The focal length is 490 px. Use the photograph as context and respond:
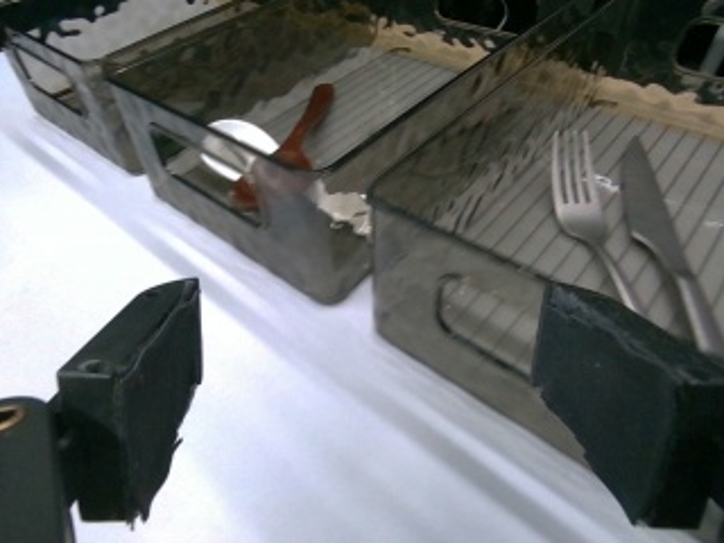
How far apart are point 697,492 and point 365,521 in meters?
0.118

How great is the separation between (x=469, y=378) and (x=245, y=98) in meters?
0.248

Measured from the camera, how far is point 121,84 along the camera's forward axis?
0.230 meters

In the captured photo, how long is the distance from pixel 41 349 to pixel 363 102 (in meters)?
0.261

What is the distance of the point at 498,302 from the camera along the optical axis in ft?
0.546

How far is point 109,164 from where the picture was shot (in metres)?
0.320

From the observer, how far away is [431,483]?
174mm

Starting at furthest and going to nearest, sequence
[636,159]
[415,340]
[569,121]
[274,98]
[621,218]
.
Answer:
[274,98], [569,121], [636,159], [621,218], [415,340]

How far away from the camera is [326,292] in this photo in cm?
22.5

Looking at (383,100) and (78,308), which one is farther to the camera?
(383,100)

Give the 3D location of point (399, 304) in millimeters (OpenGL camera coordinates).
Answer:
(14, -13, -193)

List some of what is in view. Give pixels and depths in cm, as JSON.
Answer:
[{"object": "white spoon", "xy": [229, 145], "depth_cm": 19.5}, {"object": "brown spoon", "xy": [297, 130], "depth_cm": 30.6}, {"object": "metal fork", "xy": [580, 204], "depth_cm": 27.3}]

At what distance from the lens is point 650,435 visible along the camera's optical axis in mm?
71

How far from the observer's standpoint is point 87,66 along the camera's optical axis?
255mm

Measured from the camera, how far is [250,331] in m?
0.221

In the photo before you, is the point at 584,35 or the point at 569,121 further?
the point at 569,121

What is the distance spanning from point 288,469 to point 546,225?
0.587 ft

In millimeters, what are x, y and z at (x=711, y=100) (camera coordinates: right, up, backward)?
(208, 102, -312)
